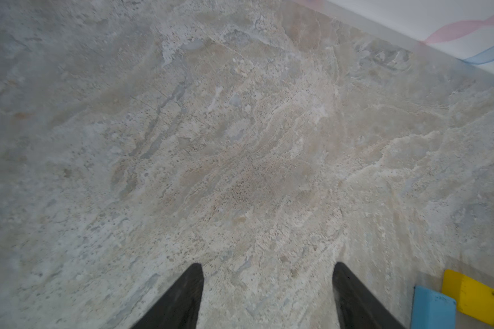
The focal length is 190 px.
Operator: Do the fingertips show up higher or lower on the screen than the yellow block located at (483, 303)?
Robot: Higher
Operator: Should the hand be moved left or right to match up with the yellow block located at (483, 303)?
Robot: Right
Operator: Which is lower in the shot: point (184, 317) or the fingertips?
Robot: Point (184, 317)
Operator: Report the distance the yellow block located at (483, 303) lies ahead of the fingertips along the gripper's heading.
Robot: Approx. 3.8cm
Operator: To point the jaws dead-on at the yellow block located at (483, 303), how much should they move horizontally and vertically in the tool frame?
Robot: 19.5cm right, then 9.8cm down
